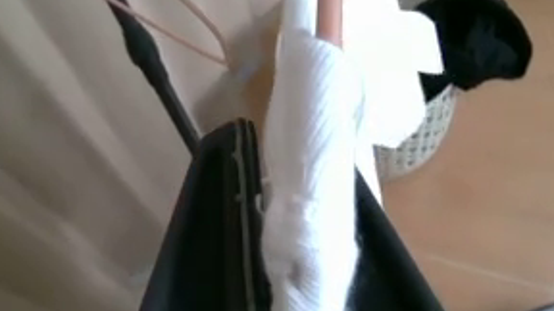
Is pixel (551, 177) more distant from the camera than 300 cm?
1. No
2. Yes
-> 1.
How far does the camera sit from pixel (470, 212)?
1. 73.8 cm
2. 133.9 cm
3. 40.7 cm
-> 2.
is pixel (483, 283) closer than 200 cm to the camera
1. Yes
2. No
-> 1.
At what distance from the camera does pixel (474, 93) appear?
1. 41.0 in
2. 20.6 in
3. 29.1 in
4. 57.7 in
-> 4.
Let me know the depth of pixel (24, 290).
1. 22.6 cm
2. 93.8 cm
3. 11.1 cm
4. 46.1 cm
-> 2.
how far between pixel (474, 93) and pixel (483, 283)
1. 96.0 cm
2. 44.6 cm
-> 2.
